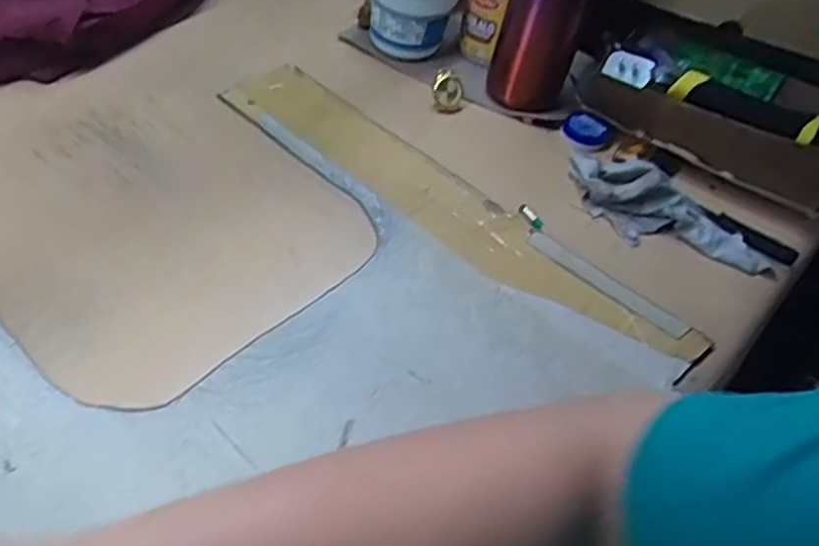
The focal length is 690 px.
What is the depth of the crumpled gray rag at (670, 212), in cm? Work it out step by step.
Edges: (572, 154), (772, 275)
True size ≈ 19.0 cm
Size in the image = √((772 - 572)² + (275 - 154)²) = 234 px
Distance from the camera = focal length · true size / size in the image = 690 · 19.0 / 234 = 56.0 cm
